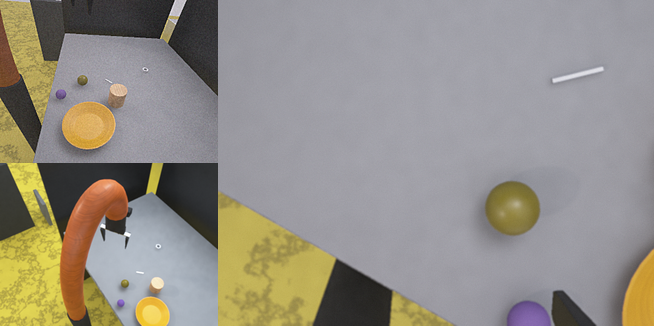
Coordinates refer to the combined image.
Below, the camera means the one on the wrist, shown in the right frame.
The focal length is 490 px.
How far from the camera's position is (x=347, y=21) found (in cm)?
34.0

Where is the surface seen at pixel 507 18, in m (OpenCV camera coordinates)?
(0.050, -0.101, 0.345)

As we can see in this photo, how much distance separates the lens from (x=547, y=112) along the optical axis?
0.362m

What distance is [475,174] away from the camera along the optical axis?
1.217ft

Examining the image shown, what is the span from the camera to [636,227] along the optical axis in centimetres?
38.7

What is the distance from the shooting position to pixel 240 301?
1318 mm

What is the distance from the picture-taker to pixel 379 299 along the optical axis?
0.586 m

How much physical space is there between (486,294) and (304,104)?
0.204 m

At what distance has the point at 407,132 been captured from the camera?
1.184 ft

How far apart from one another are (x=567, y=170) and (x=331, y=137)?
0.585ft

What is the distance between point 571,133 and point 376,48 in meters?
0.156

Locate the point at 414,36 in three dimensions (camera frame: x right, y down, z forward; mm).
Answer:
(-15, -89, 345)

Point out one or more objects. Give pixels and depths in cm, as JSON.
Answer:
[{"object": "ball", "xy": [512, 208], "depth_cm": 33.8}]

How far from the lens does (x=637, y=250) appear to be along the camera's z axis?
39.2cm

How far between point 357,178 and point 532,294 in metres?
0.169
